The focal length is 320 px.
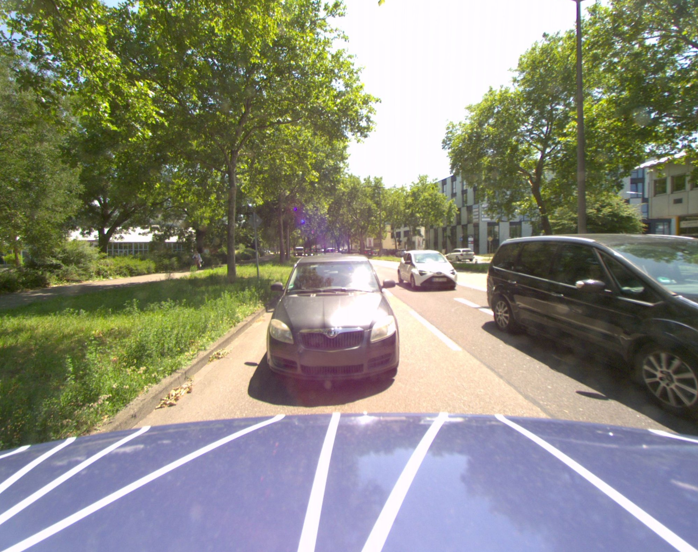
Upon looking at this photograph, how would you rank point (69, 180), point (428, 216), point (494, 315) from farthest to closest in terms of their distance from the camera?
point (428, 216), point (69, 180), point (494, 315)

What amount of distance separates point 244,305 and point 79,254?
42.8 feet

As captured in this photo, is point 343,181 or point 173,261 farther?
point 343,181

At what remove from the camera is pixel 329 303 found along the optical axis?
422cm

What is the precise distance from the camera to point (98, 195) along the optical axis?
25.5 m

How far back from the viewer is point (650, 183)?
96.9 ft

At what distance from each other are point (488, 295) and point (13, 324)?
984 centimetres

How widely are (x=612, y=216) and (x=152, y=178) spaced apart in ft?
140

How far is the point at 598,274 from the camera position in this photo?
200 inches

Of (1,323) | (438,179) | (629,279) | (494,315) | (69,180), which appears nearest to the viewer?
(629,279)

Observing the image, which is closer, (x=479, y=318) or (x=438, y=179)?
(x=479, y=318)

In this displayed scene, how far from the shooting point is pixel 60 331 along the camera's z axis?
600 centimetres

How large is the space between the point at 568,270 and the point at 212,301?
8387 mm

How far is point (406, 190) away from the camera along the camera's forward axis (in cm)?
6606

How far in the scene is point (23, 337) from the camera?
19.0ft

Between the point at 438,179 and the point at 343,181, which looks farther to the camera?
the point at 438,179

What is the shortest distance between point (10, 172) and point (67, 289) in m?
4.95

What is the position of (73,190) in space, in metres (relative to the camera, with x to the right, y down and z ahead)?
(-13.39, -4.17, 14.68)

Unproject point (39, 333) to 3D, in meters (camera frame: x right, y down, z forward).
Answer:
(-5.95, 1.10, 5.97)

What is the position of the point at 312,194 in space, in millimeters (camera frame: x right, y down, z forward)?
(-3464, -7716, 29351)

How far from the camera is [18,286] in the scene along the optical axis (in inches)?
469

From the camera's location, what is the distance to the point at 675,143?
16.1m

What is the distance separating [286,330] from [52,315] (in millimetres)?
7199
